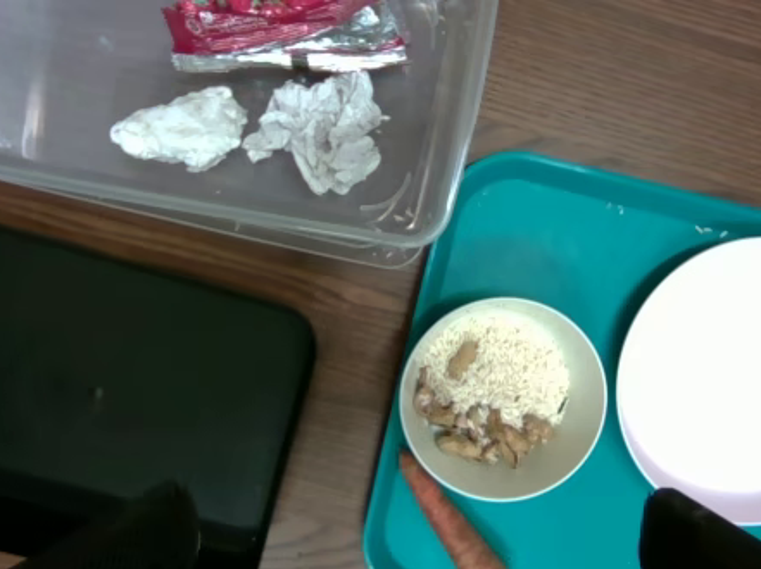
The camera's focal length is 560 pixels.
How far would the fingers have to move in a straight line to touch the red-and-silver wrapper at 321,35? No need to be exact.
11 in, roughly.
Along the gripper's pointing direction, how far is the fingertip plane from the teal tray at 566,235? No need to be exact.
11 in or so.
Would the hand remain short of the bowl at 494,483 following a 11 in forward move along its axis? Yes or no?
No
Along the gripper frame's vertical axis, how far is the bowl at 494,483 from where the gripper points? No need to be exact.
It's 7 in down.
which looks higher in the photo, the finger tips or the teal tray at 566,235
In the photo, the teal tray at 566,235 appears higher than the finger tips.
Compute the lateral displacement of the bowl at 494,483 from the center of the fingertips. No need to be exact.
2 in to the right.
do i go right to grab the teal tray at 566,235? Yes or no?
Yes
